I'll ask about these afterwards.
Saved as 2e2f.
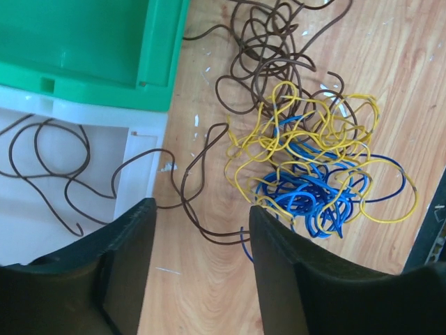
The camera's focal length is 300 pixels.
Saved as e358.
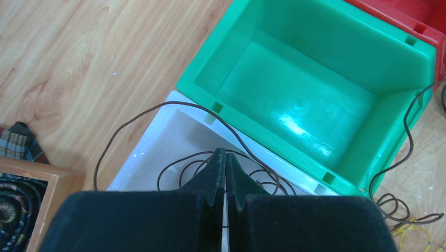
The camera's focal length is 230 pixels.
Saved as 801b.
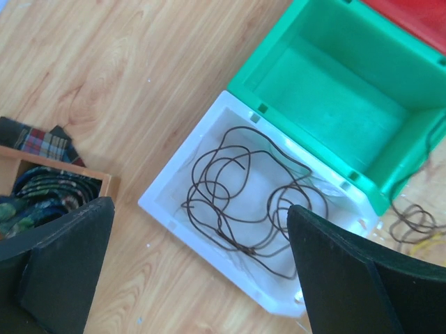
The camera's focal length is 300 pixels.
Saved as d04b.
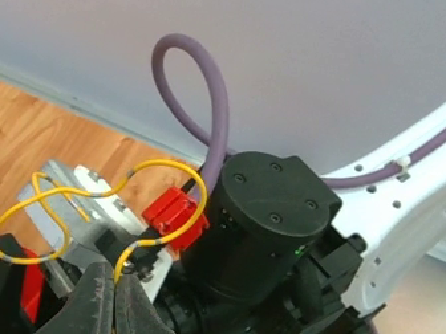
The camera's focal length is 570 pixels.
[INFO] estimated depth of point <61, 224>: 22.1 cm.
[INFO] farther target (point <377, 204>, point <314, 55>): Point <314, 55>.
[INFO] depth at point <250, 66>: 88.3 cm.
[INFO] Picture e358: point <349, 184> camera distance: 15.0 cm.
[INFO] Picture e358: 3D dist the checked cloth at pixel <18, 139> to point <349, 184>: 31.4 cm.
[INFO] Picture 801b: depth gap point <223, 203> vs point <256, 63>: 6.9 cm.
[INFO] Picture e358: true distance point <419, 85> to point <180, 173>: 22.0 cm.
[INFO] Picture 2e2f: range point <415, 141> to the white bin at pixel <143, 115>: 21.8 cm.
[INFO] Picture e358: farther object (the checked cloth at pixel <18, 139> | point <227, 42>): The checked cloth at pixel <18, 139>.
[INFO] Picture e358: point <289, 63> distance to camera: 23.8 cm.
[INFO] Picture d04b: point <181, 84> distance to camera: 93.1 cm.
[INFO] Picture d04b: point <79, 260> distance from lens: 22.2 cm.
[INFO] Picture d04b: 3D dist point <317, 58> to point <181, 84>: 21.3 cm.
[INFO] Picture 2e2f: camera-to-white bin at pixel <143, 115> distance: 16.8 cm.
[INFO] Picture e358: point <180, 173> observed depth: 22.7 cm.
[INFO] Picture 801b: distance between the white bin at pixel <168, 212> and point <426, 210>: 26.0 cm.
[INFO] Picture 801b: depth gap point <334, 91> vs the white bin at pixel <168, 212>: 7.4 cm.
